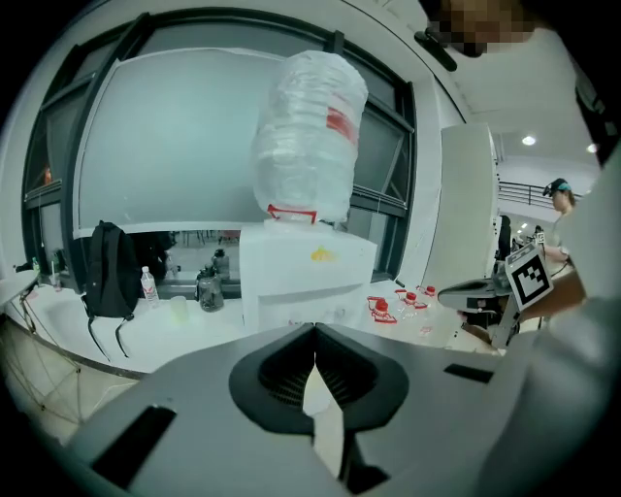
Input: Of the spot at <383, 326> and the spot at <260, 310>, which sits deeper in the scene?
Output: the spot at <383, 326>
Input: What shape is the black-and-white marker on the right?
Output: Square.
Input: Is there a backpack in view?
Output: Yes, a black one.
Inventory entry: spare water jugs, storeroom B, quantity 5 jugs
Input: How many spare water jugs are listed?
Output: The entry lists 5 jugs.
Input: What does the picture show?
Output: A wide-angle view past a gripper's jaws shows a large clear water jug on a white dispenser, with a black backpack and bottles nearby and a person in the background.
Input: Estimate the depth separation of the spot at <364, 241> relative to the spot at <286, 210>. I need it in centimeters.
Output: 4.5 cm
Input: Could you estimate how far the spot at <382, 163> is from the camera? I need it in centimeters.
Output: 113.3 cm
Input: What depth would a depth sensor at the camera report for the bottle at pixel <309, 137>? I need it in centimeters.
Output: 23.2 cm
